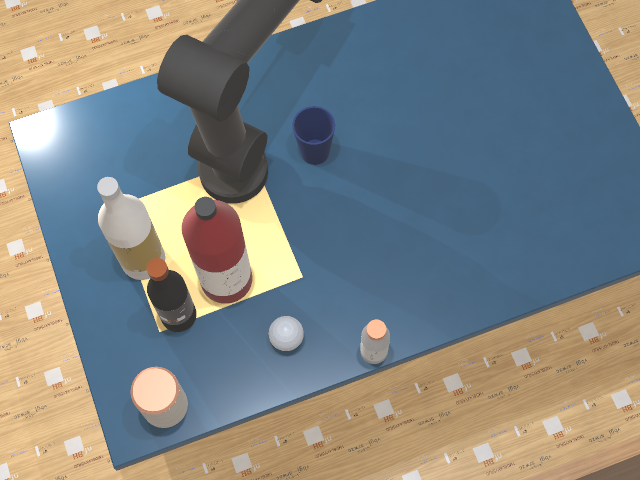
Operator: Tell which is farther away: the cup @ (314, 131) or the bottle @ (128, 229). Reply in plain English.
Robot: That's the cup.
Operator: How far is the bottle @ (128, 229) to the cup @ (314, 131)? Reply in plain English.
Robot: My estimate is 0.41 metres.
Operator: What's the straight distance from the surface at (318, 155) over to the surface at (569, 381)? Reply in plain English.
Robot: Close to 0.96 metres.
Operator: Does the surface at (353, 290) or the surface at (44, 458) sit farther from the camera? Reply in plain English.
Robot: That would be the surface at (44, 458).
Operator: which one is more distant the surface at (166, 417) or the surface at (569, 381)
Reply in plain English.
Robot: The surface at (569, 381) is further away.
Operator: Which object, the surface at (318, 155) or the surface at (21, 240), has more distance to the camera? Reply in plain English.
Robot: Probably the surface at (21, 240).
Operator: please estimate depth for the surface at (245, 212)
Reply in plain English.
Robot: It's about 1.86 metres away.
